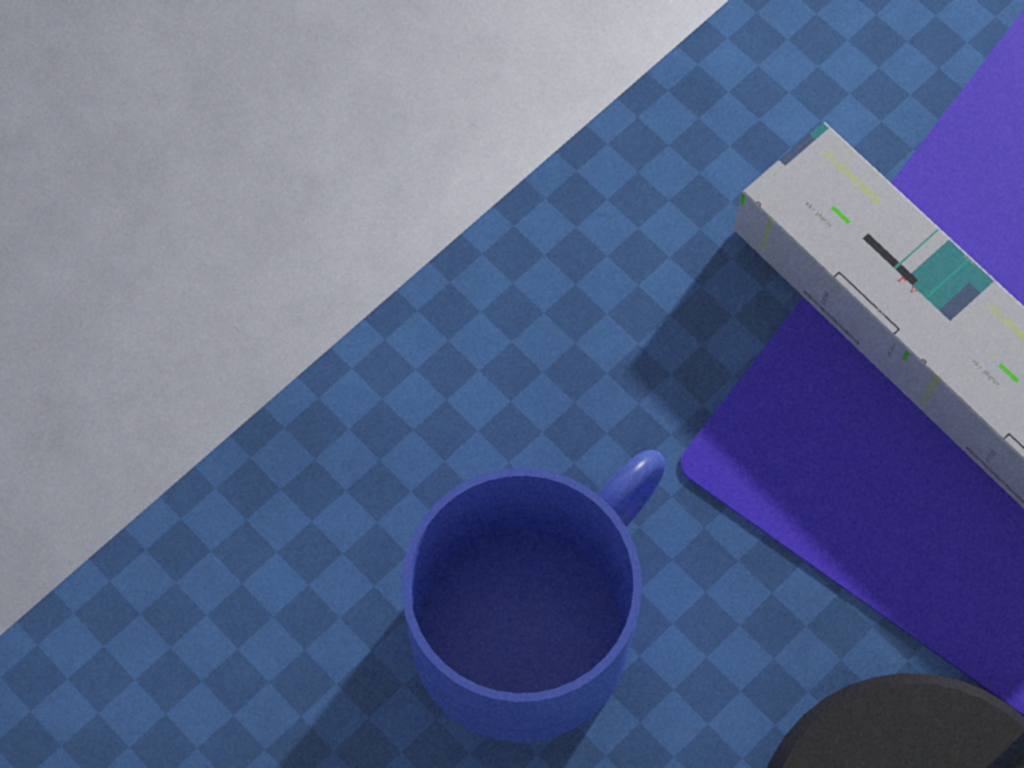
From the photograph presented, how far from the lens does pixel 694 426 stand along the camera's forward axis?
850mm

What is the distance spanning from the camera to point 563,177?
35.03 inches

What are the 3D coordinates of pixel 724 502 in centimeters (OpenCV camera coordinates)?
(8.6, 4.8, 83.7)

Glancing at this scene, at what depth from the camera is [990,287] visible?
0.83m

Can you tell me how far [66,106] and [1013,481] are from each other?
1274mm

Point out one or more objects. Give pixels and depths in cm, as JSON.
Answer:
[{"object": "mug", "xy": [526, 597], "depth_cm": 82.1}]

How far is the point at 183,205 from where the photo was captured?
73.53 inches

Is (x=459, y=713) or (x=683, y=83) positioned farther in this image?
(x=683, y=83)

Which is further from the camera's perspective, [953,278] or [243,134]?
[243,134]

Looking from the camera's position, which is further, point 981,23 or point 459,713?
point 981,23

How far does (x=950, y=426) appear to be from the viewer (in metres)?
0.84

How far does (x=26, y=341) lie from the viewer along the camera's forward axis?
1.82 meters

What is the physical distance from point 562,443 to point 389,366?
8.0cm

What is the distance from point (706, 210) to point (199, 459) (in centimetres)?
97.7

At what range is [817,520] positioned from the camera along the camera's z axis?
0.83 meters

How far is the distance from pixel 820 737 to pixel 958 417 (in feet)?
0.46

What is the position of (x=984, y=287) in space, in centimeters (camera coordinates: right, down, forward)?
(19.1, -3.9, 82.9)

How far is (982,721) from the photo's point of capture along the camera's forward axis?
0.79 meters
